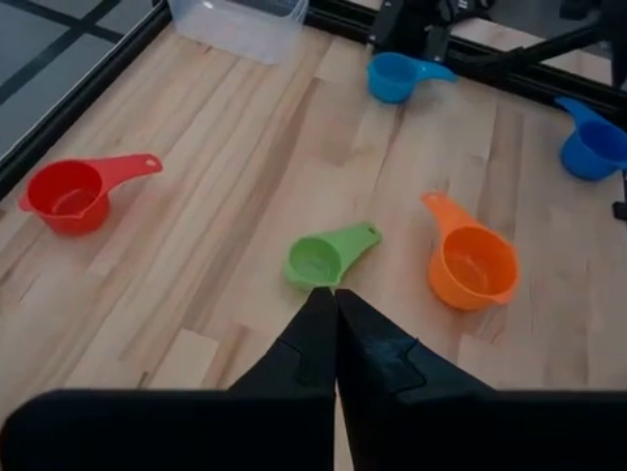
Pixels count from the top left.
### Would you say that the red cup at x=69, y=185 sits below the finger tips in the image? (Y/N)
N

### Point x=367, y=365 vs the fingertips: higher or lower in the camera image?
lower

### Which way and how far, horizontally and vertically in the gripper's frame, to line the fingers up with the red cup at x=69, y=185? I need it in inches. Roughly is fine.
10 inches left, 2 inches down

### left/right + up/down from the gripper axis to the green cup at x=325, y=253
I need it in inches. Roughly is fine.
1 inch right; 4 inches down

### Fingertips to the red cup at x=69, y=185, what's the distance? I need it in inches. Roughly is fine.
approx. 18 inches

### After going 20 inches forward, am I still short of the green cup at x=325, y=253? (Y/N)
N

